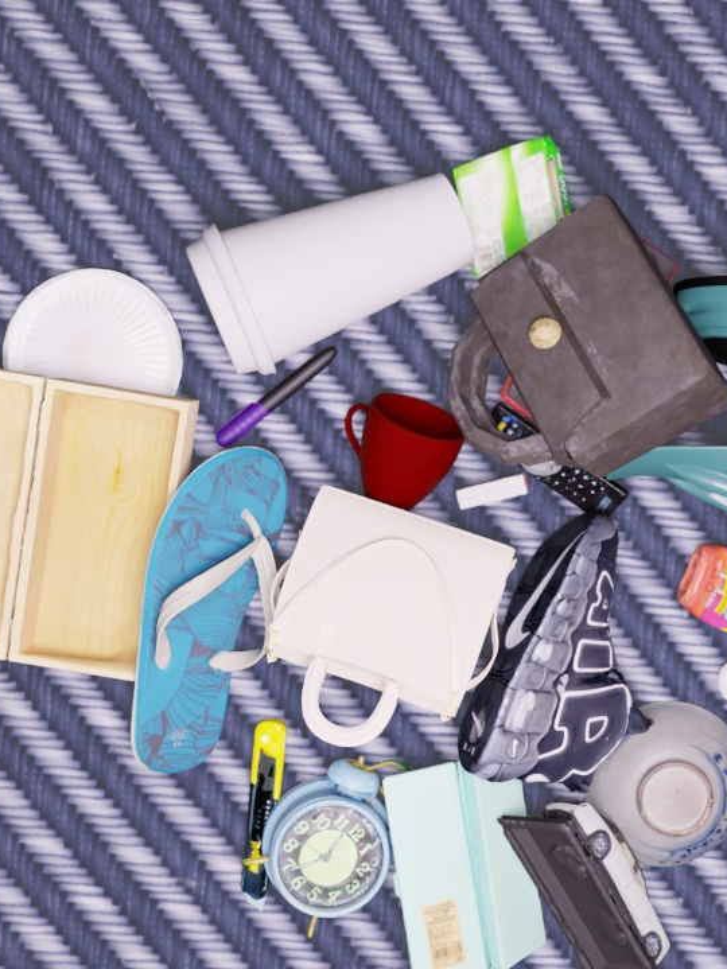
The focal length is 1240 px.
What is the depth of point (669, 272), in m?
1.051
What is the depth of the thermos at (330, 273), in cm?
104.5
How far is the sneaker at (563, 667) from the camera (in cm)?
106.2
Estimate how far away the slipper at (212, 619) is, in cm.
105.3
